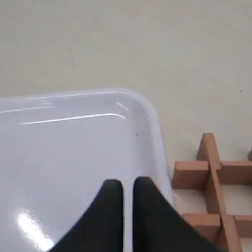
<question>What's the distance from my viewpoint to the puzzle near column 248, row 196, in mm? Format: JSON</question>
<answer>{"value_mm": 211}</answer>
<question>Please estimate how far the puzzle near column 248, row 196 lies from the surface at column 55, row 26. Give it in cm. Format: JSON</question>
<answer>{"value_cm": 21.5}</answer>
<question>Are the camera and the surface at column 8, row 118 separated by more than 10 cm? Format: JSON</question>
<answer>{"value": true}</answer>
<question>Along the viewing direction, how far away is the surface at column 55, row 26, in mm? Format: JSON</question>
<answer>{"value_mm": 316}</answer>
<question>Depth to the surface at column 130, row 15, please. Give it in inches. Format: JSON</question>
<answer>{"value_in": 12.7}</answer>
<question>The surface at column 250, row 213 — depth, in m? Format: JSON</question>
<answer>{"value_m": 0.206}</answer>
